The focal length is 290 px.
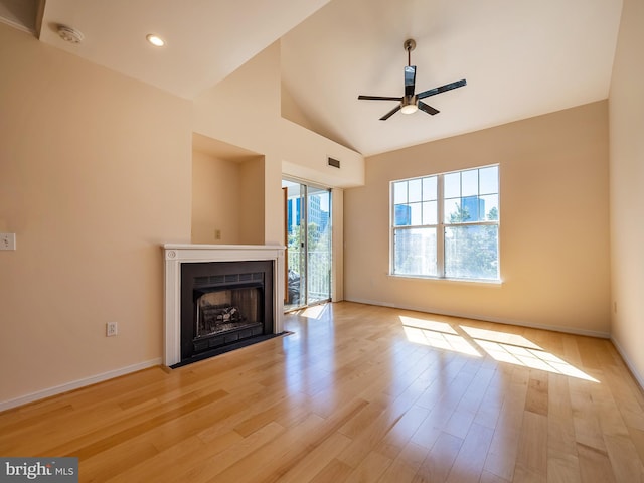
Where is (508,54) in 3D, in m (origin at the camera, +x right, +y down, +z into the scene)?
(2.14, -2.14, 3.27)

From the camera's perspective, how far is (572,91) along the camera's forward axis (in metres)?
3.47

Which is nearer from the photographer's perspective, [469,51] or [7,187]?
[7,187]

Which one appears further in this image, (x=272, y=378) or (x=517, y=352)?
(x=517, y=352)

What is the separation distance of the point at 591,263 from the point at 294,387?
389 cm

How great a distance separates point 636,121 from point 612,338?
2.50m

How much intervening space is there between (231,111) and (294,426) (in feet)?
10.4

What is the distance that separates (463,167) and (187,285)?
13.8 ft

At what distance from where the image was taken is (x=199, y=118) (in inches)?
118

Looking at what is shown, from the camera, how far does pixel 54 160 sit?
2141mm

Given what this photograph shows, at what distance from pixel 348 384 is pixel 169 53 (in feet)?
9.66

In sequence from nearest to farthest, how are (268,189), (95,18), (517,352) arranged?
(95,18), (517,352), (268,189)

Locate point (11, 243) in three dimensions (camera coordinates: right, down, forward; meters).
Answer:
(-2.14, 0.01, 1.97)

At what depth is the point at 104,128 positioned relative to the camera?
2375 mm

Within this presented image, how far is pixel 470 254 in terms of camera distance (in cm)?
443

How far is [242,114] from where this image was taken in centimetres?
339

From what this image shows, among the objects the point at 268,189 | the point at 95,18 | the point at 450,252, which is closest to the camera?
the point at 95,18

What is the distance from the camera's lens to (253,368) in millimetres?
2584

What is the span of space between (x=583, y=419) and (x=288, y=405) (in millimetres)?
1905

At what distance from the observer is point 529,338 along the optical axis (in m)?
3.46

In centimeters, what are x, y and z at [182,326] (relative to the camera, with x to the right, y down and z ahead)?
(-136, 83, 278)

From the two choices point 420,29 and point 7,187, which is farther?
point 420,29

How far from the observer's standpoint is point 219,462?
4.74ft
